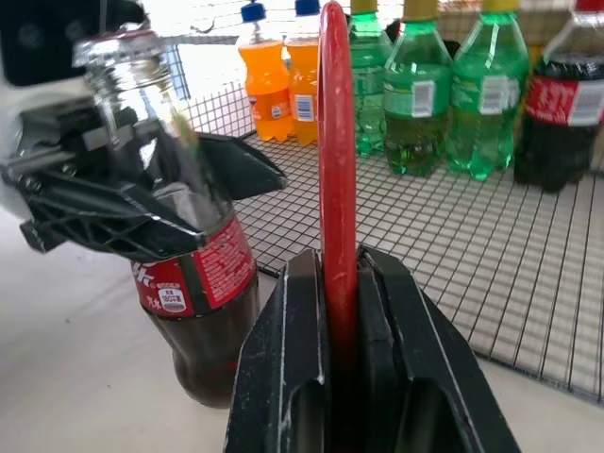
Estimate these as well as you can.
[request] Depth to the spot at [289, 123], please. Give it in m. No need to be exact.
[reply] Around 0.48 metres.
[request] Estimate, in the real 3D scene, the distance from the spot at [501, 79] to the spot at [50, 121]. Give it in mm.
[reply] Around 322 millimetres.
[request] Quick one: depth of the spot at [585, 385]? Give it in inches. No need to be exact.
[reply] Around 8 inches.
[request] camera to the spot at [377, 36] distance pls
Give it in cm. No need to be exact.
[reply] Around 37 centimetres.
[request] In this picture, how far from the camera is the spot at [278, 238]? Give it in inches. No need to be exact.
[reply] Around 13 inches.
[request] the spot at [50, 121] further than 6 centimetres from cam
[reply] Yes.
